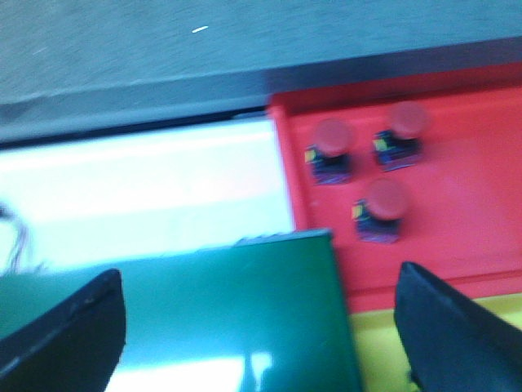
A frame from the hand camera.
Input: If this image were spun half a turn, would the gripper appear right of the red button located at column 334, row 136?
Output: yes
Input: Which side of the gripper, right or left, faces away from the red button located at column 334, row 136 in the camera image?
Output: left
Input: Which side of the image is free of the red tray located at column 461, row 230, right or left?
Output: left
